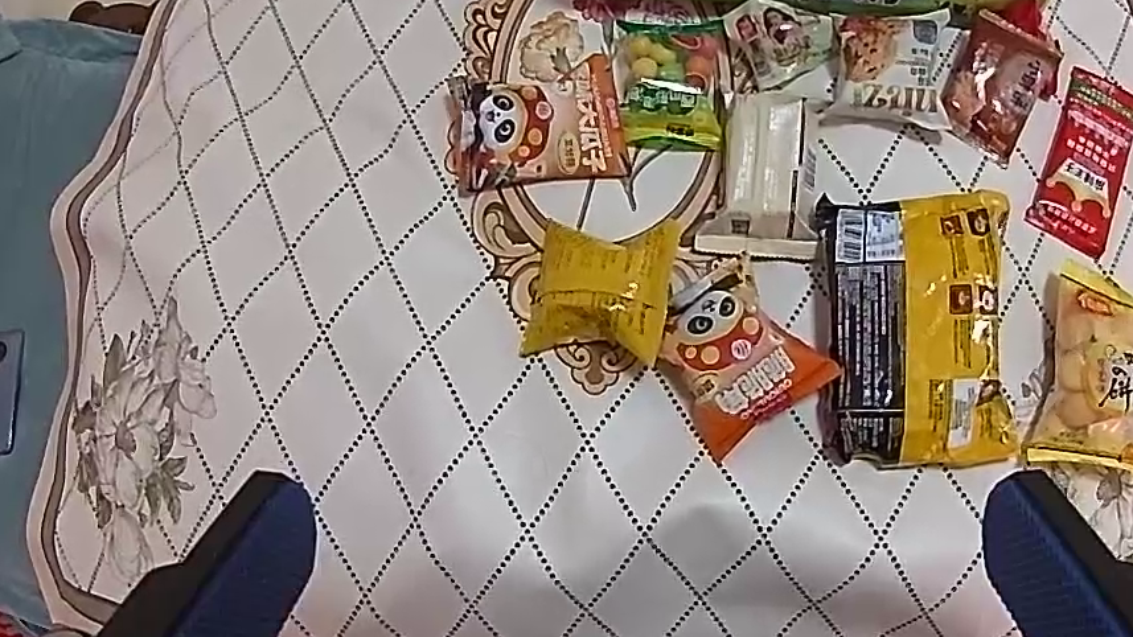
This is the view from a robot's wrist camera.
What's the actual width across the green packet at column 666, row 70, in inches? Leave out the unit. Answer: 2.7
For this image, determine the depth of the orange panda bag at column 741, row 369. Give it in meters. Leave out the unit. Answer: 0.464
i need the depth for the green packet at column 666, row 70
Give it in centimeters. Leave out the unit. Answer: 54.2
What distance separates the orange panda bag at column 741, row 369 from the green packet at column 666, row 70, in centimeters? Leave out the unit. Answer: 20.8
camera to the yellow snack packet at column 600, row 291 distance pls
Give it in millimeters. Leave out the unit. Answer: 479
